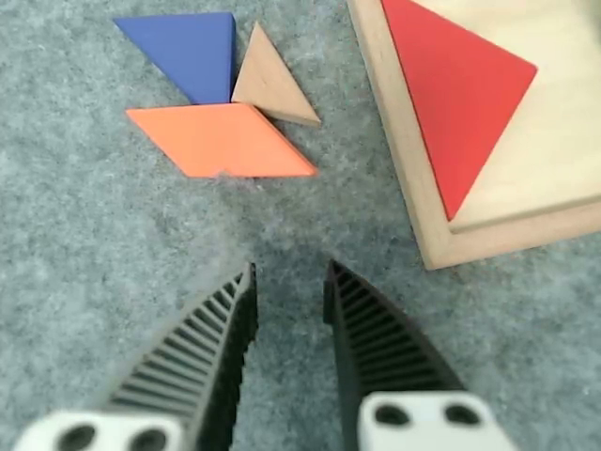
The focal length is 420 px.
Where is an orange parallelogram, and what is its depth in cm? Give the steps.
Location: (221, 141)
Opposite edges: (221, 103), (221, 174)
Size in pixels = 174 − 103 = 71 px
Real size ≈ 2.4 cm
Distance from the camera = focal length × real size / size in pixels = 420 × 2.4 / 71 = 14.2 cm
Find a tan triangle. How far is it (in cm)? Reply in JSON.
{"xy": [268, 86], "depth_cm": 15.1}
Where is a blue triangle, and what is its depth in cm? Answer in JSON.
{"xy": [189, 42], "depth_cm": 15.5}
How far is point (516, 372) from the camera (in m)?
0.134
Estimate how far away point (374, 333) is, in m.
0.100
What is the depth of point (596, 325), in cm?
13.7
